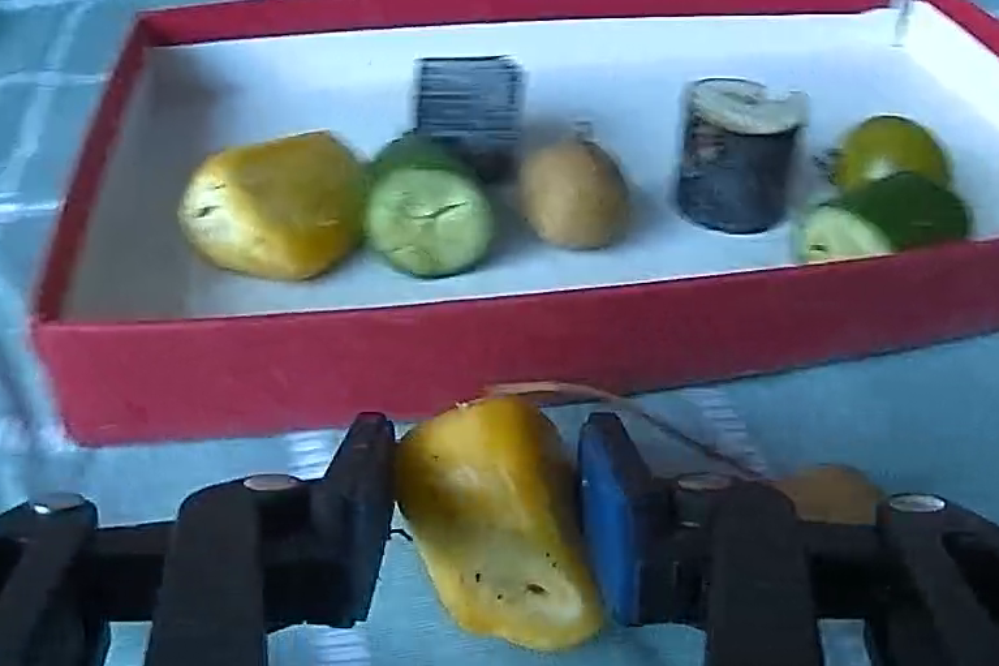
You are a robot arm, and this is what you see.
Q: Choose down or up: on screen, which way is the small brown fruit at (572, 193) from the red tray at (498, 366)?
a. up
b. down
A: a.
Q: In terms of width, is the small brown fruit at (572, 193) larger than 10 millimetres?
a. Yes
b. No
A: a.
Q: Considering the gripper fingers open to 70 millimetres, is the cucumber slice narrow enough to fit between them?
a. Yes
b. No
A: a.
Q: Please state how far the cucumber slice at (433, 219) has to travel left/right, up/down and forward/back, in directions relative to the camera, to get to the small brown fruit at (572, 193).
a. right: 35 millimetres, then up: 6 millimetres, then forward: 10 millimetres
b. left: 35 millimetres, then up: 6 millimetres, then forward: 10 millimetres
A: a.
